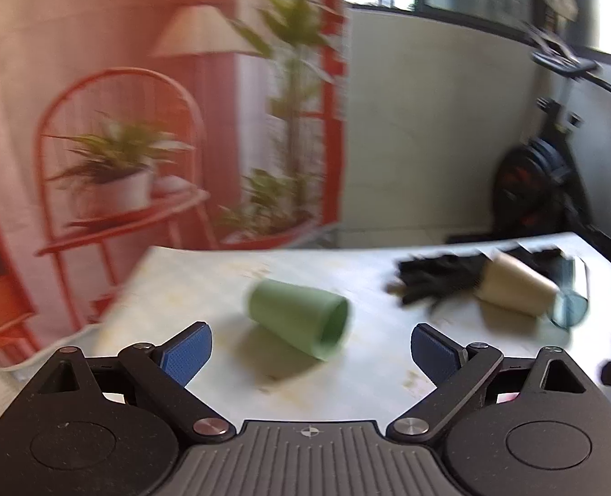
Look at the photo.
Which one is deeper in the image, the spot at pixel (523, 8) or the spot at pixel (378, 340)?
The spot at pixel (523, 8), it's more distant.
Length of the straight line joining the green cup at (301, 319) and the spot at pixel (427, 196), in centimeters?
Around 134.9 centimetres.
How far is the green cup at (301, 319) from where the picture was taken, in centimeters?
It's 33.6 centimetres away.
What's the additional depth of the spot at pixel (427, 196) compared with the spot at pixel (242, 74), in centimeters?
74.6 centimetres behind.
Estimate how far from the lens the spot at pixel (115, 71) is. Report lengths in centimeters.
56.4 centimetres.
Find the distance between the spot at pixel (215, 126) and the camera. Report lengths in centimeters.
Around 79.2 centimetres.
